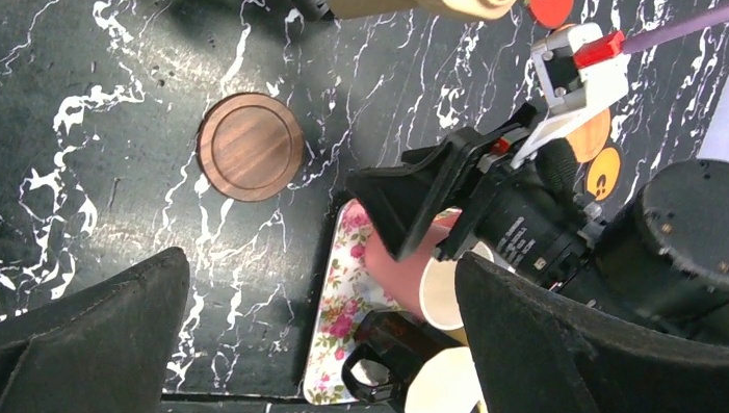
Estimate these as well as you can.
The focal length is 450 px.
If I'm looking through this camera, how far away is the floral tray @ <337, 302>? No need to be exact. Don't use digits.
Forty-five centimetres.
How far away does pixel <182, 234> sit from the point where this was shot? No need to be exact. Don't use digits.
Thirty-six centimetres.
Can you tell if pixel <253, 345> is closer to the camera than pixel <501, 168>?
No.
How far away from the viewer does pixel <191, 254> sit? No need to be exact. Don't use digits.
Thirty-six centimetres.
